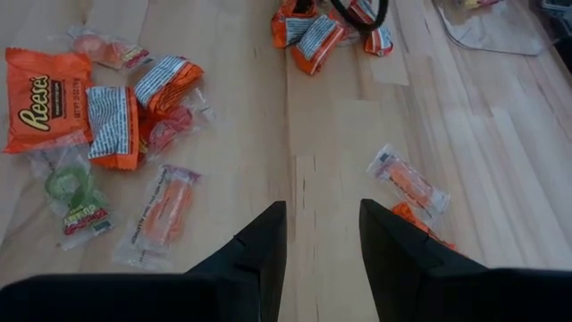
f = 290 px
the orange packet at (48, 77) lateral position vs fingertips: left 7.4 inches
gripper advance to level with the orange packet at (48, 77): 5.0 inches
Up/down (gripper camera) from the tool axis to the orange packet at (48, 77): up
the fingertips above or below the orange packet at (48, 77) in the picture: below
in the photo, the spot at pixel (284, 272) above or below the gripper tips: below
